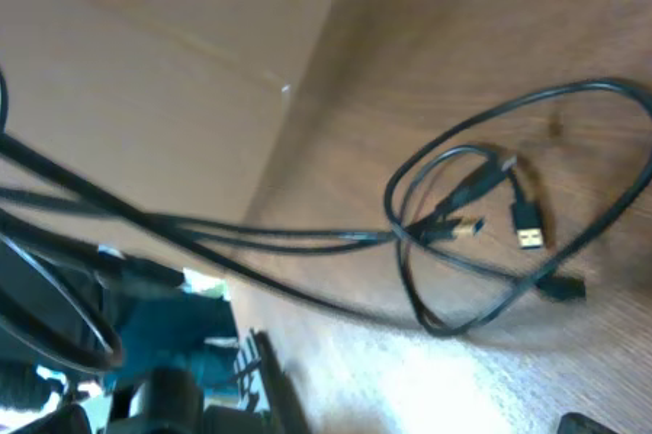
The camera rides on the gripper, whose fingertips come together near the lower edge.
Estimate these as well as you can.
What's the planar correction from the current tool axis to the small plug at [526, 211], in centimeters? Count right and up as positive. [12.1, -2.1]
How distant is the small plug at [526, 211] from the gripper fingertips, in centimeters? 23.8
